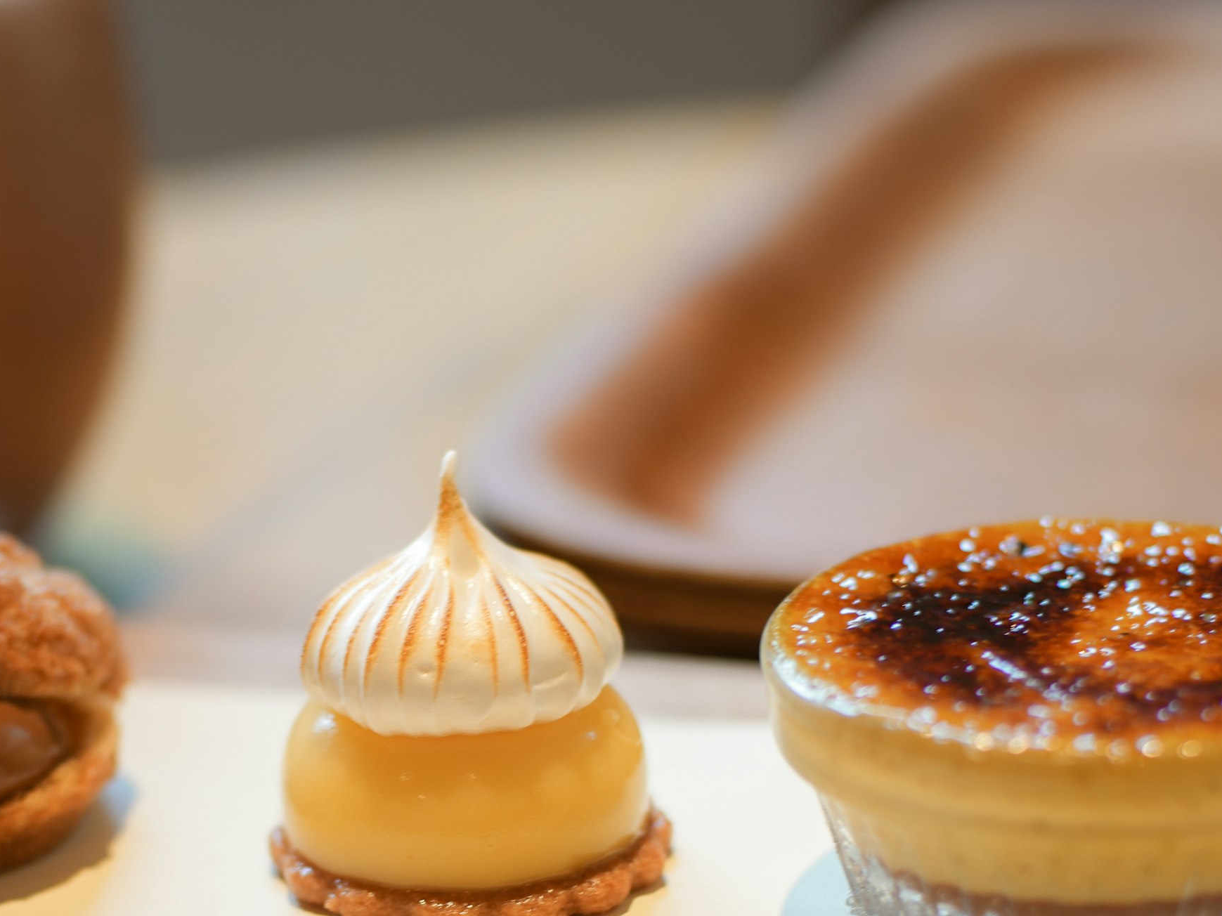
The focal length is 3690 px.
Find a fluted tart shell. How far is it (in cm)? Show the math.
Location: (488, 899)
Edge pixels: (299, 899), (665, 877)
Size in the image = sqrt((665 - 299)**2 + (899 - 877)**2) = 367 px
Real size ~ 3.6 cm
Depth = focal length * real size / size in the image = 3690 * 3.6 / 367 = 36.2 cm
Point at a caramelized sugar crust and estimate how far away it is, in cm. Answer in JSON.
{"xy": [1097, 632], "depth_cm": 35.0}
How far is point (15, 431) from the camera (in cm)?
47.0
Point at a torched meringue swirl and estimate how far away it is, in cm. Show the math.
Location: (460, 634)
Edge pixels: (304, 648), (620, 624)
Size in the image = sqrt((620 - 304)**2 + (648 - 624)**2) = 317 px
Real size ~ 3.1 cm
Depth = focal length * real size / size in the image = 3690 * 3.1 / 317 = 36.1 cm
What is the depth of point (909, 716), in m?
0.337
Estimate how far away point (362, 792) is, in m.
0.366
